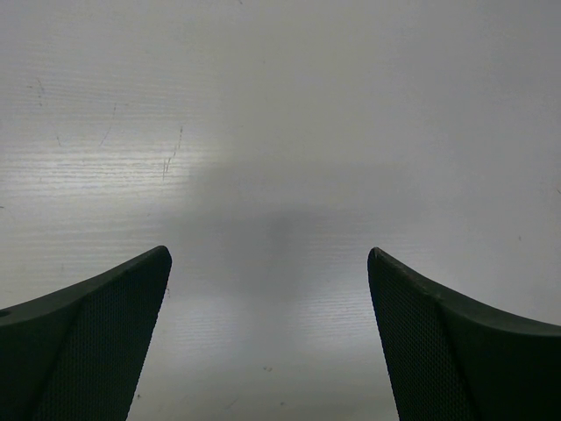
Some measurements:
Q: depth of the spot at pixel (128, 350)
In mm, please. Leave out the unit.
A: 112
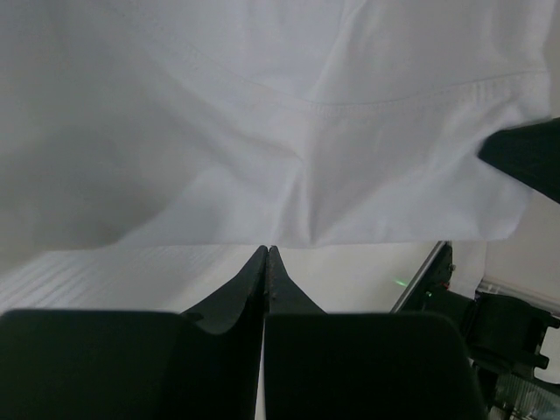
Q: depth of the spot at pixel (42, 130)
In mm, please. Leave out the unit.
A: 134
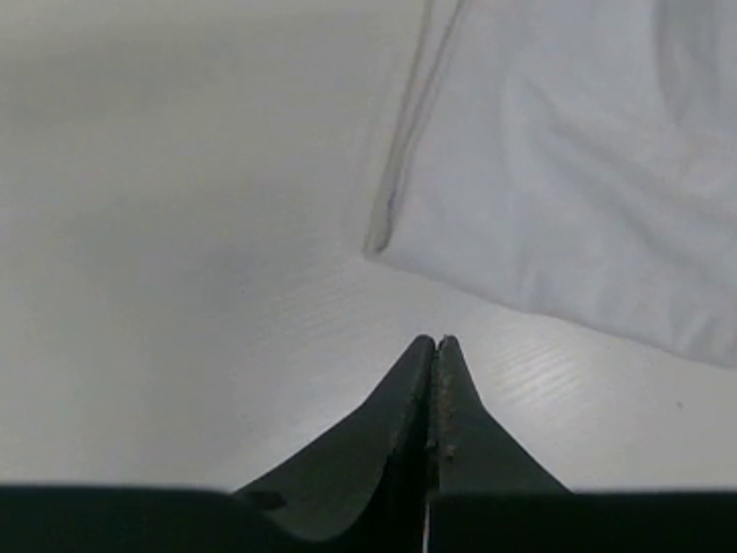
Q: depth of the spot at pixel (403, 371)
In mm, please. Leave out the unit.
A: 128
